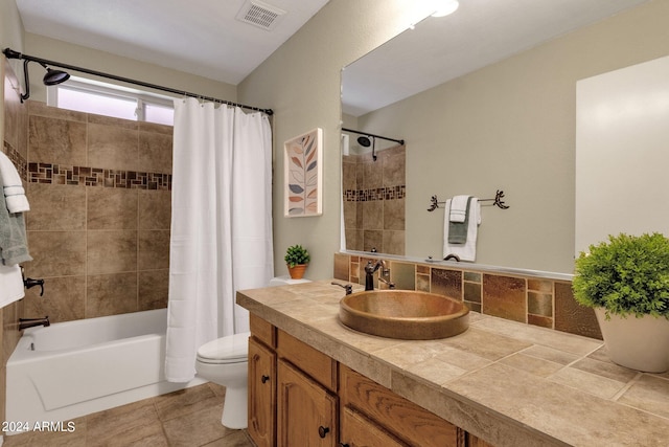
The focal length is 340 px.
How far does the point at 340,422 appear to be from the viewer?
100 centimetres

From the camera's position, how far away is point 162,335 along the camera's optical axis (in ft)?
7.62

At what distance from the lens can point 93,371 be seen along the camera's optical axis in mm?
2064

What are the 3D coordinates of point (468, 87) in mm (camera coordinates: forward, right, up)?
(1338, 532, 538)

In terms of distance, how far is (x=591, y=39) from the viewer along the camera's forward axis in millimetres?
1001

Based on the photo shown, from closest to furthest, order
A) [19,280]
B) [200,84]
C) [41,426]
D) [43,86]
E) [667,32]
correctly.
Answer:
1. [667,32]
2. [19,280]
3. [41,426]
4. [43,86]
5. [200,84]

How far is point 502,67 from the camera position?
48.7 inches

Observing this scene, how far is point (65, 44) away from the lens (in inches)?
99.6

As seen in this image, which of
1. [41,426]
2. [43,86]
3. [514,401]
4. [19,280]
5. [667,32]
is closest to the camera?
[514,401]

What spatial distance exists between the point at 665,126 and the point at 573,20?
431 millimetres

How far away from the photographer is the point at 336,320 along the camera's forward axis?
3.77 ft

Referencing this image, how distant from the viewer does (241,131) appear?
2512 mm

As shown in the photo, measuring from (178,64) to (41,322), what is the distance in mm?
2201

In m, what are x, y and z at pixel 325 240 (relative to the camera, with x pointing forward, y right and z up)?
(2.14, -0.06, -0.11)

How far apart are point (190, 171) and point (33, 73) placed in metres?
1.39

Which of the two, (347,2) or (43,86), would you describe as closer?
(347,2)

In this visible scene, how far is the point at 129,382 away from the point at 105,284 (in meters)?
0.93

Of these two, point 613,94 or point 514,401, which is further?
point 613,94

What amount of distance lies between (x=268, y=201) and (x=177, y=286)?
34.7 inches

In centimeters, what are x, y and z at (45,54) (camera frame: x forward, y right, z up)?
(246, -210, 123)

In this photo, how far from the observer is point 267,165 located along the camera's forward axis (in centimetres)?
263

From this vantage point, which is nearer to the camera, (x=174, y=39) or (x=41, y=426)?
(x=41, y=426)

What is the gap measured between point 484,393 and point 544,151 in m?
0.82
